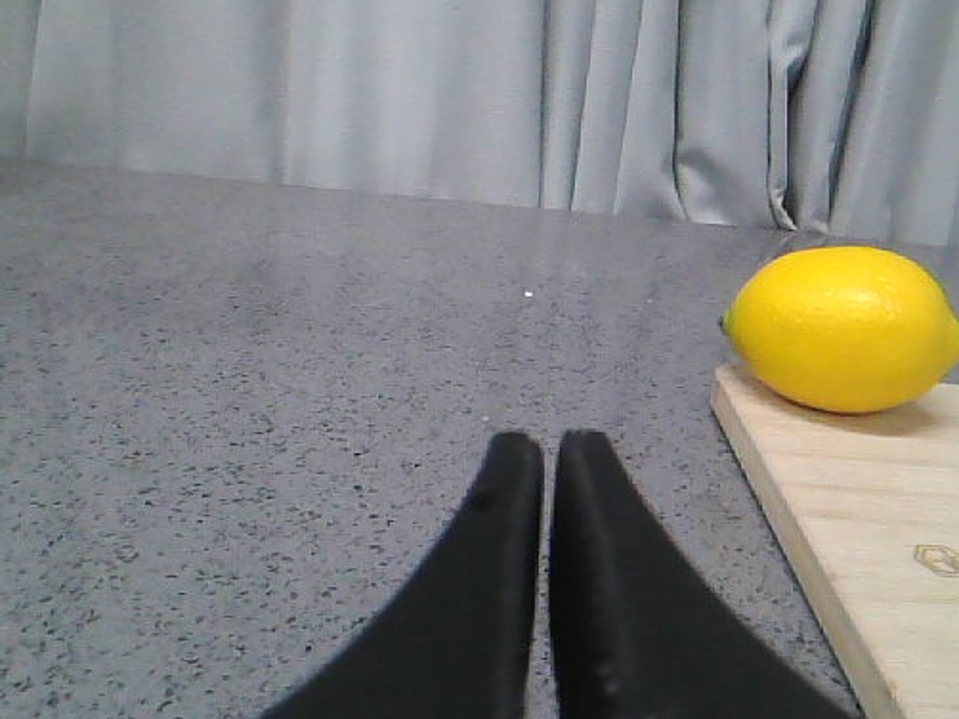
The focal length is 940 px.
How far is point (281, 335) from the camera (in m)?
0.44
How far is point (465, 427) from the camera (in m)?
0.38
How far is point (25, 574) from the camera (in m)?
0.27
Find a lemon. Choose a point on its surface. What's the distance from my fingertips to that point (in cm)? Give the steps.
Where the fingertips would meet: pixel (547, 499), depth ~ 11.6 cm
Lemon: pixel (845, 327), depth ~ 35.4 cm
Ahead = object depth - fingertip depth = 35.4 - 11.6 = 23.8 cm
Right of the fingertips ~ 11.1 cm
Down from the fingertips ~ 0.3 cm
Total distance = sqrt(ahead**2 + right**2 + down**2) = sqrt(23.8**2 + 11.1**2 + 0.3**2) = 26.3 cm
